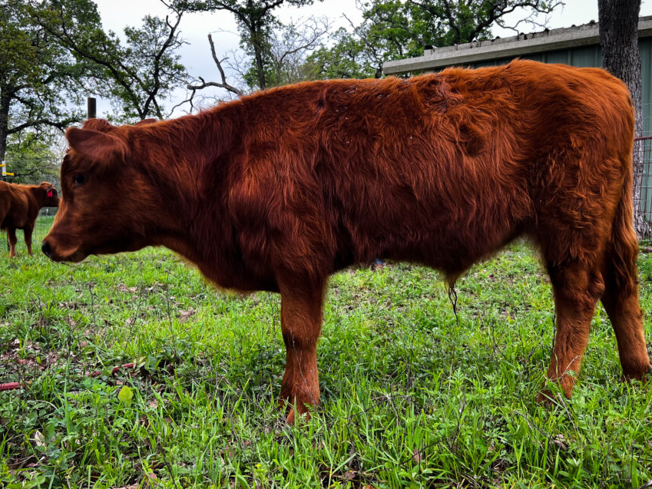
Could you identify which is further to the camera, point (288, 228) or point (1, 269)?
point (1, 269)

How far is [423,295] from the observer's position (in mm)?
5153

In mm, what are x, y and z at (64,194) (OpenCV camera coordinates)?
(-1739, -334, 3122)

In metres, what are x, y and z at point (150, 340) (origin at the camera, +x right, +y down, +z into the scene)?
(-1.38, 0.76, 3.68)

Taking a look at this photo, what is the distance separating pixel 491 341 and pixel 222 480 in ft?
7.29

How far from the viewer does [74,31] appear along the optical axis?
22779 mm

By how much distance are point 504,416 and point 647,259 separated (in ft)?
16.2

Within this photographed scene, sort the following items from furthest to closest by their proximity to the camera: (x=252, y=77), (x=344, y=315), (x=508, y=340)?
(x=252, y=77) → (x=344, y=315) → (x=508, y=340)

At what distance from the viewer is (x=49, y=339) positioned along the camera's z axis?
3.74 meters

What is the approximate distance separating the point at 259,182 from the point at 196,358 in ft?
4.80

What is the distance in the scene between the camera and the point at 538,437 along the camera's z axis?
1.95 m

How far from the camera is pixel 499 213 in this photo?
2629 millimetres

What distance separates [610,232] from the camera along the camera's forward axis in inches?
107

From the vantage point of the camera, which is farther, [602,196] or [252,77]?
[252,77]

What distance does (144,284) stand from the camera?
616 cm

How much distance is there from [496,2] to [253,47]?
42.4ft

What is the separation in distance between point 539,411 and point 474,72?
1.96m

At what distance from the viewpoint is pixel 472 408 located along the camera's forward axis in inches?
88.6

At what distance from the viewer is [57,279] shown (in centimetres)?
652

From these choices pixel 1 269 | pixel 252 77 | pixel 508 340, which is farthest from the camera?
pixel 252 77

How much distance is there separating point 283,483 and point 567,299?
1.88 meters

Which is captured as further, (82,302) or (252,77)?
(252,77)

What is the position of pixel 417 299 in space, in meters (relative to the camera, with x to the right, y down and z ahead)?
(0.99, 0.59, 4.99)
